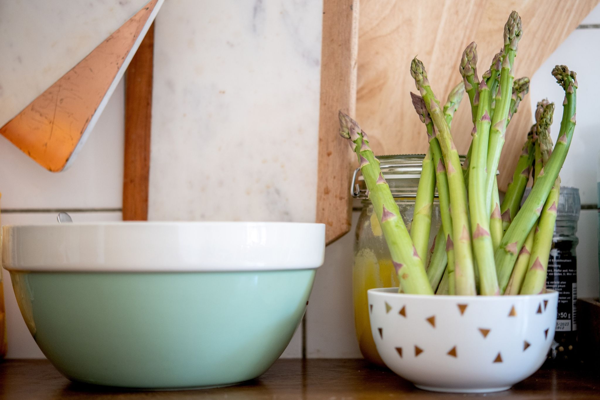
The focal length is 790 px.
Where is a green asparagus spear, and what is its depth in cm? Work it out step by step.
Position in the image: (453, 185)
Edges: (417, 59), (473, 293)
Apparent span = √((473 − 417)² + (293 − 59)²) = 241 px
Real span ≈ 16.7 cm
Depth = focal length × real span / apparent span = 790 × 16.7 / 241 = 54.7 cm
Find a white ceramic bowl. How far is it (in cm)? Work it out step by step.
Position in the image: (463, 338)
Edges: (373, 334), (551, 340)
Apparent span = √((551 − 373)² + (340 − 334)²) = 178 px
Real span ≈ 11.5 cm
Depth = focal length × real span / apparent span = 790 × 11.5 / 178 = 51.0 cm
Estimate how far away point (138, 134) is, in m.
0.695
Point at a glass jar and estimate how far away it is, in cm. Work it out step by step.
Position in the image: (376, 244)
Edges: (364, 355), (401, 156)
Apparent span = √((401 − 364)² + (355 − 156)²) = 202 px
Real span ≈ 16.2 cm
Depth = focal length × real span / apparent span = 790 × 16.2 / 202 = 63.4 cm
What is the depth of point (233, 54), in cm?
68.9
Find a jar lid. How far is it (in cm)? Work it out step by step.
Position in the image: (395, 176)
Edges: (350, 186), (463, 157)
Apparent span = √((463 − 350)² + (186 − 157)²) = 117 px
Real span ≈ 9.2 cm
Depth = focal length × real span / apparent span = 790 × 9.2 / 117 = 62.1 cm
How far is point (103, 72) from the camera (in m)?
0.642
